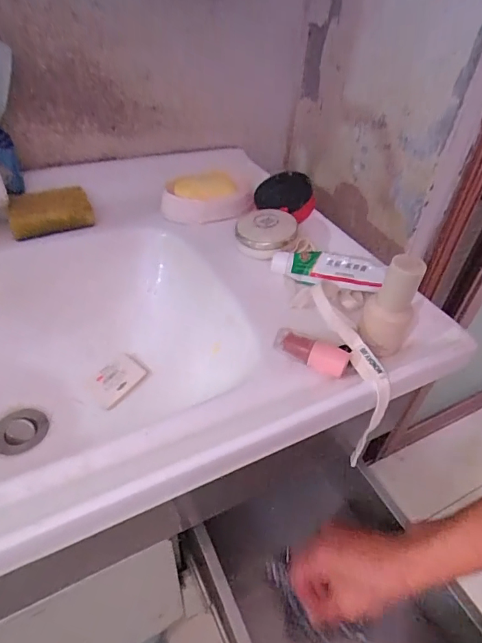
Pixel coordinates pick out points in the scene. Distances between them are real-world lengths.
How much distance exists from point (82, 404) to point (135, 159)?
0.32 m

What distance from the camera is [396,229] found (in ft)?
1.72

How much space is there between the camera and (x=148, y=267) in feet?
1.72

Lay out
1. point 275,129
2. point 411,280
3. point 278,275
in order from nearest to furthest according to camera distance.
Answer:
point 411,280
point 278,275
point 275,129

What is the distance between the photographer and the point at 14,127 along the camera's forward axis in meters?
0.49

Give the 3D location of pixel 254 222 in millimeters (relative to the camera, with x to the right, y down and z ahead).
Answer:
(15, -111, 468)

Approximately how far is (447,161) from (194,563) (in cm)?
53.0

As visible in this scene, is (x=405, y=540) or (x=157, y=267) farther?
(x=157, y=267)

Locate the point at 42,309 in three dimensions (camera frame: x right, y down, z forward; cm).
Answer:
(-23.6, -1.4, 49.7)

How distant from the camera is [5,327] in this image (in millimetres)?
483

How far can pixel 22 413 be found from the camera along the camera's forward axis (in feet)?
1.55

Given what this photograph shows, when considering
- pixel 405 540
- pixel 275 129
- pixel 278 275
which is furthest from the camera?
pixel 275 129

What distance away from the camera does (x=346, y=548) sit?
0.38 meters

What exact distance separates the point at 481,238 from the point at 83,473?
68.3 cm

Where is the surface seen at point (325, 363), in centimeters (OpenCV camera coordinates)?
(7.2, 3.6, 35.4)

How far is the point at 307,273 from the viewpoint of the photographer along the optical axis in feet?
1.47

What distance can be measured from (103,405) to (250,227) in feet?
0.86

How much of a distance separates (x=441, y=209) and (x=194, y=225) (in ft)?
0.96

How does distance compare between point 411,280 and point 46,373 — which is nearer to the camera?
point 411,280

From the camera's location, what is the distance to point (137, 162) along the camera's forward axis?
1.805 ft

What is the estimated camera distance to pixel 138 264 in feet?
1.72

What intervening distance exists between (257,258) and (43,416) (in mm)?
306

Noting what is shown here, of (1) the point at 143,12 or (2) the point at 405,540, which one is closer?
(2) the point at 405,540
